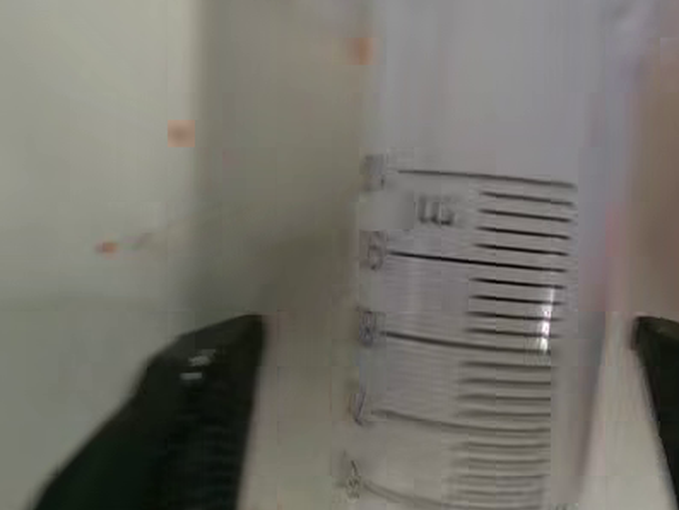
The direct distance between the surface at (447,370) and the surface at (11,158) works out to 70 mm.
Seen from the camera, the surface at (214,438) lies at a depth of 80 mm.
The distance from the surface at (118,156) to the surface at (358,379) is 51 mm.
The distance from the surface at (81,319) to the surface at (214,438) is 36 mm.
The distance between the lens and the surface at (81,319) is 103 mm.
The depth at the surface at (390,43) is 90 mm.
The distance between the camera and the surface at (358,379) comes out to 90 mm.
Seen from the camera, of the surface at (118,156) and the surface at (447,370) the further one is the surface at (118,156).
